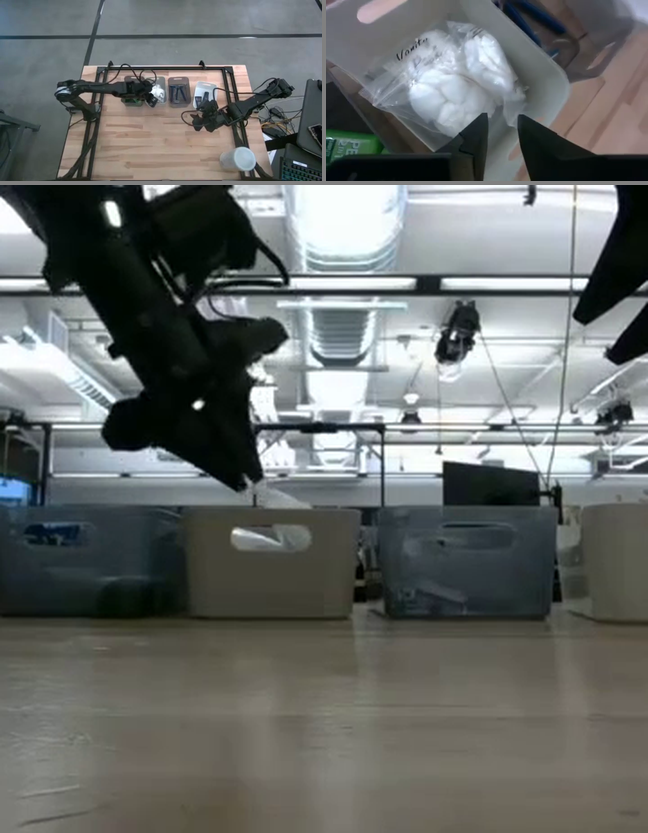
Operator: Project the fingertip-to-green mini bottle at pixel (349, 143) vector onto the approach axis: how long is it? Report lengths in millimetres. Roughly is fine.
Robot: 26 mm
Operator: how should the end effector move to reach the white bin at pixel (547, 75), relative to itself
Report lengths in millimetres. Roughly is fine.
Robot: right by 50 mm, up by 14 mm, forward by 68 mm
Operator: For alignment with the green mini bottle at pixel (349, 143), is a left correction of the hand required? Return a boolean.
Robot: true
